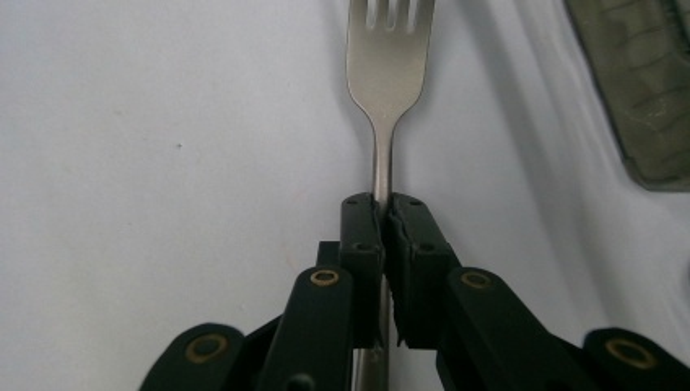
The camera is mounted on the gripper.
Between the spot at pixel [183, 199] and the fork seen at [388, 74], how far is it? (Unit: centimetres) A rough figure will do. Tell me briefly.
Straight-line distance, the fork seen at [388, 74] to the spot at pixel [183, 199]: 7cm.
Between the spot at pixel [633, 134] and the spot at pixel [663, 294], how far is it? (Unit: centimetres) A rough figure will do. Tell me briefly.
Straight-line distance, the spot at pixel [663, 294] to the spot at pixel [633, 134]: 6cm.
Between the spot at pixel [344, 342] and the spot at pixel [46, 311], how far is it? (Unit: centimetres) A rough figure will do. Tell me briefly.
Straight-line distance, the spot at pixel [46, 311] to the spot at pixel [344, 342]: 12cm.
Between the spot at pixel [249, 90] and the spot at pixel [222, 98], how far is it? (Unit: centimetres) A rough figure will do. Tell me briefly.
Straight-line distance, the spot at pixel [222, 98] to the spot at pixel [249, 90]: 1cm.
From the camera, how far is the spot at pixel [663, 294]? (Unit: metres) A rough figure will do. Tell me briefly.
The distance from the camera to the spot at pixel [663, 294] is 0.12m.
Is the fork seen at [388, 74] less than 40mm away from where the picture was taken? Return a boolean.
false
